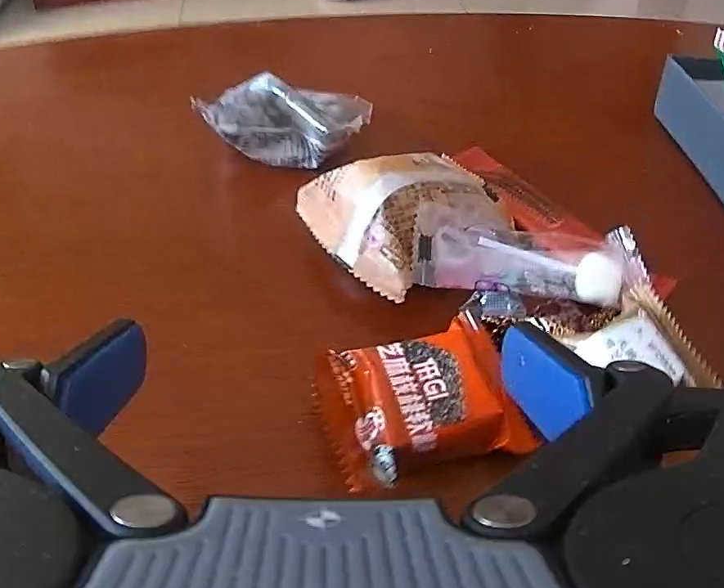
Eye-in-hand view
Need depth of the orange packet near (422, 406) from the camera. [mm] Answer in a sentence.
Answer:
The estimated depth of the orange packet near (422, 406) from the camera is 190 mm.
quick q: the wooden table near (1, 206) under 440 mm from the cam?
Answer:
yes
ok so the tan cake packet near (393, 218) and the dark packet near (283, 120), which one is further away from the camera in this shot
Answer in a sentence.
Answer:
When the tan cake packet near (393, 218) and the dark packet near (283, 120) are compared by camera distance, the farther is the dark packet.
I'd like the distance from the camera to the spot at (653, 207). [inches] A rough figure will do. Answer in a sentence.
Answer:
In camera coordinates, the spot at (653, 207) has a depth of 12 in.
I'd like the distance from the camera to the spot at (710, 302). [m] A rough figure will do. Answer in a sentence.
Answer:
The range from the camera to the spot at (710, 302) is 0.26 m.
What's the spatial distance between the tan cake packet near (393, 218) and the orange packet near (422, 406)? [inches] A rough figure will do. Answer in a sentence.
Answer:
Taking depth into account, the tan cake packet near (393, 218) and the orange packet near (422, 406) are 3 in apart.
